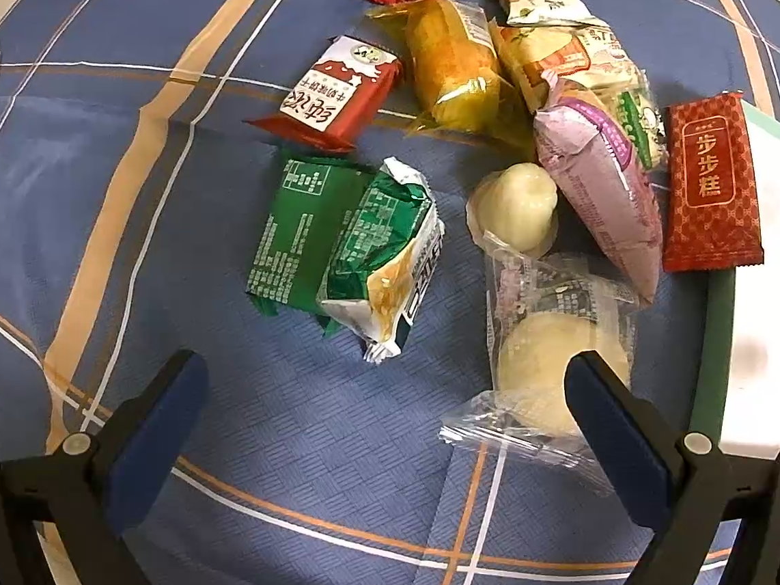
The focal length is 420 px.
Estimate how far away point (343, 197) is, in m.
0.18
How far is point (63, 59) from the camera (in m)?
0.27
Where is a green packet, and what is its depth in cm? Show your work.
Pixel: (384, 259)
Opposite edges: (355, 330), (420, 174)
Apparent size = sqrt((420 - 355)**2 + (330 - 174)**2) = 169 px
Actual size ~ 6.2 cm
Depth = focal length * actual size / apparent size = 420 * 6.2 / 169 = 15.4 cm
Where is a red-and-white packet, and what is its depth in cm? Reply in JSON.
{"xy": [714, 228], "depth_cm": 17.0}
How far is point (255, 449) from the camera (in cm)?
16.7
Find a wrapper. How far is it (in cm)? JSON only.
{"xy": [585, 151], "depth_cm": 15.2}
